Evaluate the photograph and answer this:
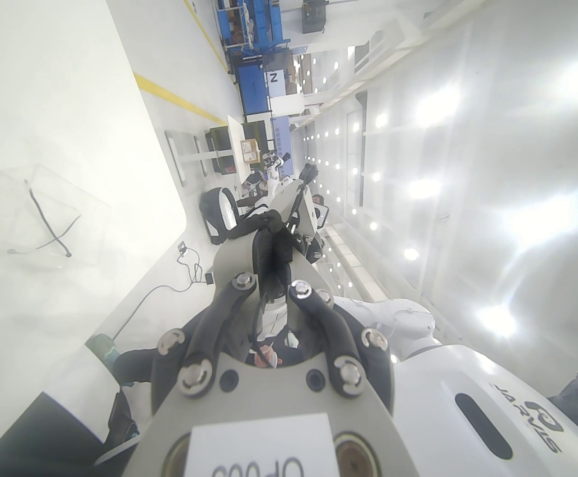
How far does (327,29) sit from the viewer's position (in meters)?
4.378

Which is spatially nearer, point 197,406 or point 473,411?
point 197,406

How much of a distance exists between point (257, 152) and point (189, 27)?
2147 millimetres

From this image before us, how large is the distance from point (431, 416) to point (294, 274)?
1.218 ft

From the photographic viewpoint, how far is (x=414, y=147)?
13.916ft

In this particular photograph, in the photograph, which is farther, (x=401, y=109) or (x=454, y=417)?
(x=401, y=109)

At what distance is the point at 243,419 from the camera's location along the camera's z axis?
0.053 m

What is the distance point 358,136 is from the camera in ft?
19.091

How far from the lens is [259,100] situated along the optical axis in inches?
207.03

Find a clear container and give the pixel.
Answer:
(92, 205)

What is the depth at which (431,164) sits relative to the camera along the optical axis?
3.949 meters

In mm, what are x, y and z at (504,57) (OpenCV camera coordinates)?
(3302, -2613, 2932)

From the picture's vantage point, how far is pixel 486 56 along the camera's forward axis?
311.8 cm

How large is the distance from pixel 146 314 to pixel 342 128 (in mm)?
7043

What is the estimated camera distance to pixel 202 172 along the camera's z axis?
2.530 meters

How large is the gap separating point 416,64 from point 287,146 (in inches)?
129.75

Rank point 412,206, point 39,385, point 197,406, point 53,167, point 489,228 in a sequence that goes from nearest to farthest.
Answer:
1. point 197,406
2. point 39,385
3. point 53,167
4. point 489,228
5. point 412,206

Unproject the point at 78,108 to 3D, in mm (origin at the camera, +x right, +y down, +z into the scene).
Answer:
(-304, -197, 308)
